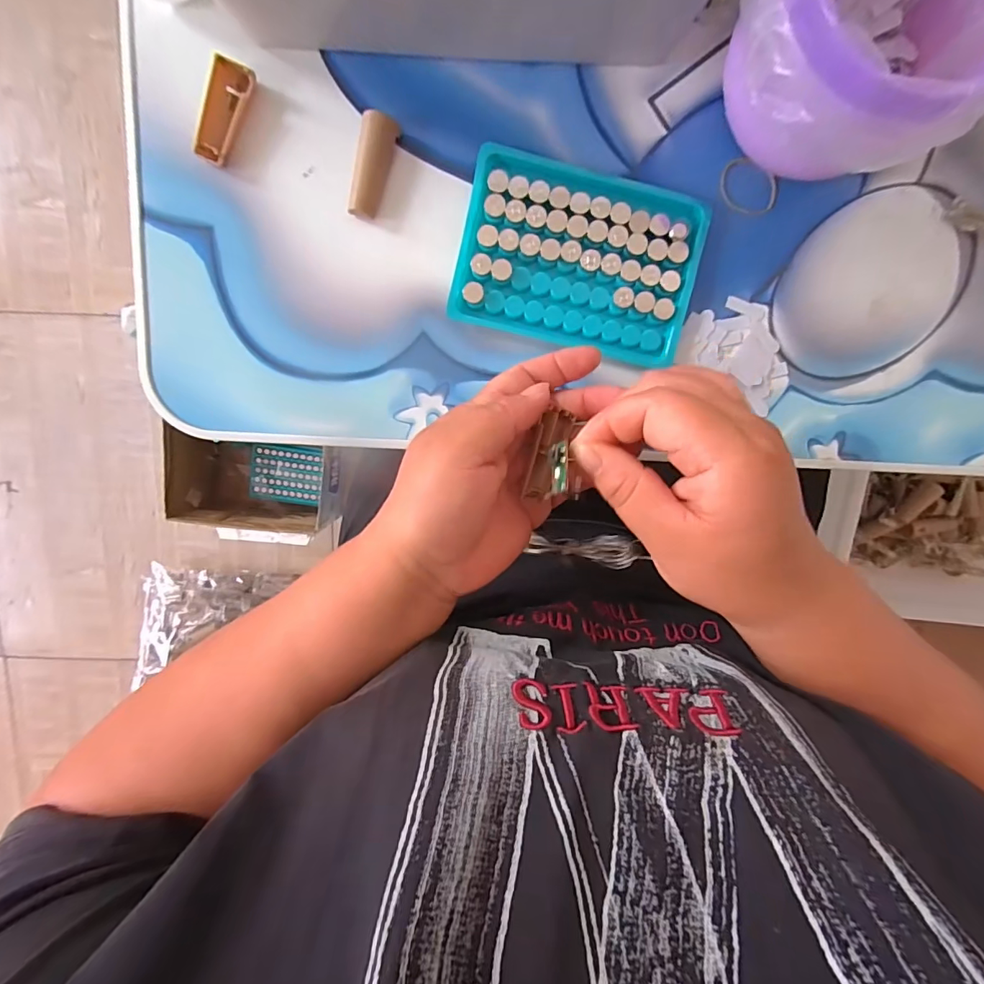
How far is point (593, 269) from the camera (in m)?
0.259
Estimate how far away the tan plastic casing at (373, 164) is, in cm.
25.6
